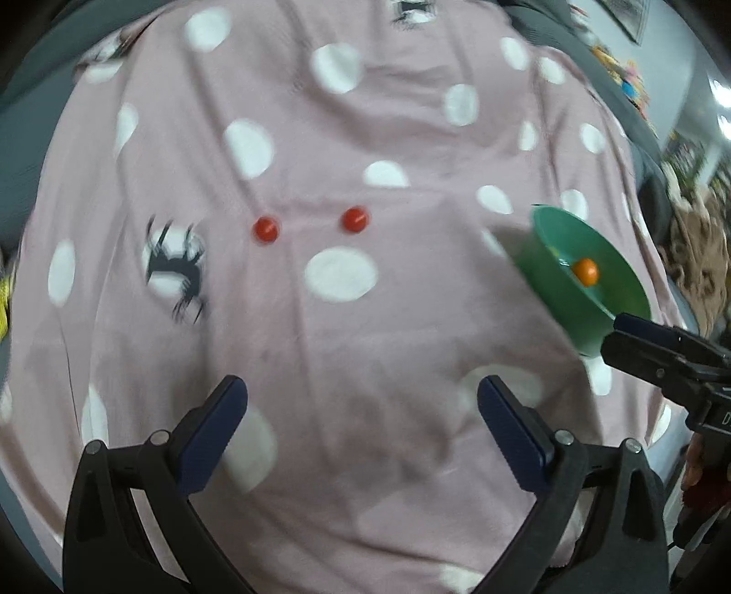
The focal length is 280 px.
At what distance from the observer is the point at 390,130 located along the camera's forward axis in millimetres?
337

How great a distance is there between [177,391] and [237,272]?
0.117 meters

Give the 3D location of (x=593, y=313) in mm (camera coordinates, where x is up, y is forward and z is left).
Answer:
(-13, 187, -201)

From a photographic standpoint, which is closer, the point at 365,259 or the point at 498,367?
the point at 498,367

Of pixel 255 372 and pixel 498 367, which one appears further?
pixel 498 367

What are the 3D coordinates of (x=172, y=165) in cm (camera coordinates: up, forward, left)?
(14.0, 21.8, 20.4)

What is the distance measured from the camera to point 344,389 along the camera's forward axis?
19.3 centimetres

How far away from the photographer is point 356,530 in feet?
0.385

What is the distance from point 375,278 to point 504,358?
0.470 ft

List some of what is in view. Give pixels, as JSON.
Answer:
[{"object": "green bowl", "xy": [543, 228]}]

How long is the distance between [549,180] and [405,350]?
1.580 feet

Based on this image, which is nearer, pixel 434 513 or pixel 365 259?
pixel 434 513

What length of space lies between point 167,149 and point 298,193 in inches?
6.52

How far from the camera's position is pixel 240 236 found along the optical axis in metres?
0.248

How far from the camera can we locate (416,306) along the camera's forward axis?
10.08 inches

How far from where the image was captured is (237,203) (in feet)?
0.880

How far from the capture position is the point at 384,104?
0.309 m

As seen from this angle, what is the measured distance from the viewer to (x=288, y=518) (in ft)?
0.370
